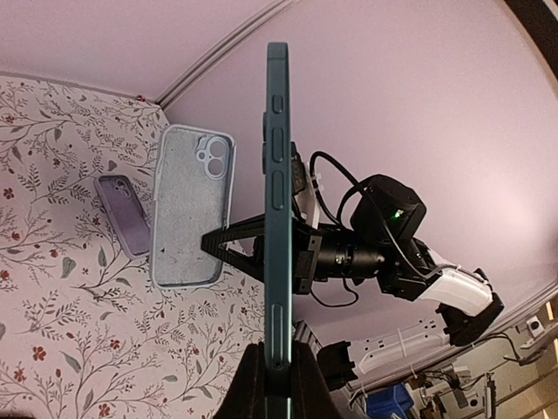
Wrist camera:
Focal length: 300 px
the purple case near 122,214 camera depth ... 0.430 m
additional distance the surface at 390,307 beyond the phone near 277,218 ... 0.613 m
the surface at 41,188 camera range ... 0.321 m
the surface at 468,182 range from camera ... 0.603 m
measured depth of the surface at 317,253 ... 0.269 m
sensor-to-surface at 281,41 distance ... 0.680 m
